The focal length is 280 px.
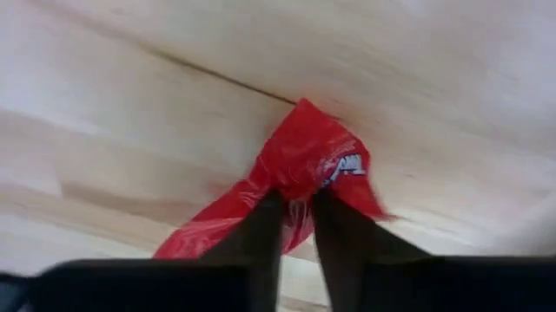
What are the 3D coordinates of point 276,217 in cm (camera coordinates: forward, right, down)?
(8.0, 0.0, 1.7)

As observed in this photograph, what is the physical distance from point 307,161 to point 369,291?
4.9cm

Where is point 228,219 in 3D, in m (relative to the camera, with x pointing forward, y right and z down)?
(0.105, -0.018, 0.024)

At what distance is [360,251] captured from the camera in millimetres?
63

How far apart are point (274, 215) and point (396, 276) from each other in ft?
0.123

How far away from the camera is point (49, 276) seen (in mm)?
32

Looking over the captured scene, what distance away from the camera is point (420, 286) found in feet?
0.142

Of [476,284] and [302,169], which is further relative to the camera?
[302,169]

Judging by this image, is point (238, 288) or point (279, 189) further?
point (279, 189)

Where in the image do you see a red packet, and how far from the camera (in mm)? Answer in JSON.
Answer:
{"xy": [295, 177], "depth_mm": 102}

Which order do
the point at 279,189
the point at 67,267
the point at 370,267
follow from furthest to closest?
the point at 279,189 > the point at 370,267 > the point at 67,267

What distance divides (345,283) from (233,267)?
5.0cm

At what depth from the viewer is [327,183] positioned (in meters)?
0.103

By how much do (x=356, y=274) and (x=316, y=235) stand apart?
0.032 meters

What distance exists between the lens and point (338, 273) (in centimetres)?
7.8

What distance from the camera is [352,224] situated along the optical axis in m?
0.074

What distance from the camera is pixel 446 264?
3.8 centimetres

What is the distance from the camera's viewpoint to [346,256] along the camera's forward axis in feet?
0.235
